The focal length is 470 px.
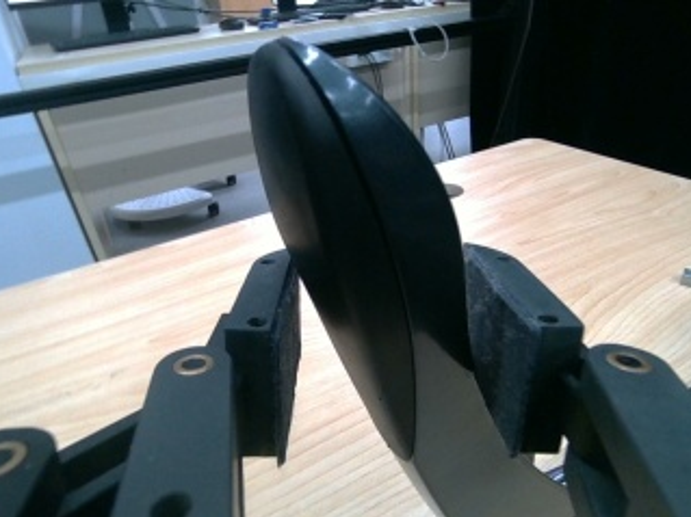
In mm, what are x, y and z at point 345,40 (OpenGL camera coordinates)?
(-1, 580, -1243)

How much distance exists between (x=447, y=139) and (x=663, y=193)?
1.340 meters

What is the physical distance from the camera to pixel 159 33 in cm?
151.4

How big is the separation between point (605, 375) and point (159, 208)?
1979 millimetres

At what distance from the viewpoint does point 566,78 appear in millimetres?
1484

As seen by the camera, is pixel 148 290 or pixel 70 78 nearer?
pixel 148 290

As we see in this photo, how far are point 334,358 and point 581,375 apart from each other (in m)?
0.302

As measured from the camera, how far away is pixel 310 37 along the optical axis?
4.178 feet

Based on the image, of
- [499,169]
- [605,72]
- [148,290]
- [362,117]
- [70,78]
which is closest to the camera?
[362,117]

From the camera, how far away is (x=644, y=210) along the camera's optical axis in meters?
0.526

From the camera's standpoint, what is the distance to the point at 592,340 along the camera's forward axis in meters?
0.360

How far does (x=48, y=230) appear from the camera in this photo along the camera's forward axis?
4.245 ft

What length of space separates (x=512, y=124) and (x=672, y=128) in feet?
1.387

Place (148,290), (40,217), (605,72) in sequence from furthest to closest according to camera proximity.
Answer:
1. (605,72)
2. (40,217)
3. (148,290)

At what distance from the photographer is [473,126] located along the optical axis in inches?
62.50

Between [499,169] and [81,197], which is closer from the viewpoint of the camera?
[499,169]

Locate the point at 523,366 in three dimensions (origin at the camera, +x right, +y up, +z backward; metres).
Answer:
(0.028, -0.017, -0.075)

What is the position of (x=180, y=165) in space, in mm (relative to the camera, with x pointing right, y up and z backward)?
(-526, 297, -1483)

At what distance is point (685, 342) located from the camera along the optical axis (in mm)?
350

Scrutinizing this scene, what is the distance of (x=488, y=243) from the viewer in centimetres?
49.5

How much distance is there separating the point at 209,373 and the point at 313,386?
0.932 feet

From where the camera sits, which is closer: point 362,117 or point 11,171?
point 362,117

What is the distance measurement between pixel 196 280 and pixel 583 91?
1438 millimetres
